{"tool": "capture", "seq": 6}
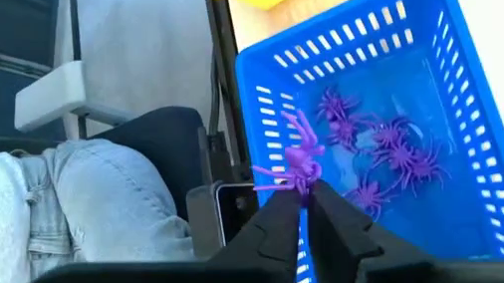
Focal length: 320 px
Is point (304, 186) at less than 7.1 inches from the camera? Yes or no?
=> Yes
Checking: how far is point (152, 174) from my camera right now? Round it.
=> 22 inches
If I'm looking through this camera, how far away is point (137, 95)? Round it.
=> 62 inches
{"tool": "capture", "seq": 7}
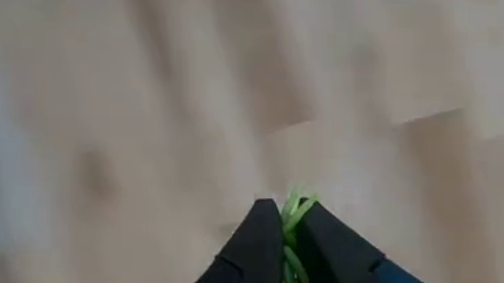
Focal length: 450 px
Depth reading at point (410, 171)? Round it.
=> 10 inches
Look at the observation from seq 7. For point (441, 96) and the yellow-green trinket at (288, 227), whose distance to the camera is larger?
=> Point (441, 96)
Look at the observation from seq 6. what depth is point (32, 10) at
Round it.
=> 75 inches
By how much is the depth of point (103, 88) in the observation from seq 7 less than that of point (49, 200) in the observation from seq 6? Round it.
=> 9 inches
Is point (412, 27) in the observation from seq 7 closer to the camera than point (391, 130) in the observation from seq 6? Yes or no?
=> No
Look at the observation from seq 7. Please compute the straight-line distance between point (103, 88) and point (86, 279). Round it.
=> 5 inches
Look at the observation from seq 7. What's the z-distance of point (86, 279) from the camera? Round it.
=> 12 inches
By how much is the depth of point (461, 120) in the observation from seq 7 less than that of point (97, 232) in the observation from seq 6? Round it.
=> 8 inches
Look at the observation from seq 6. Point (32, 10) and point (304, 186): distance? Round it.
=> 91 inches
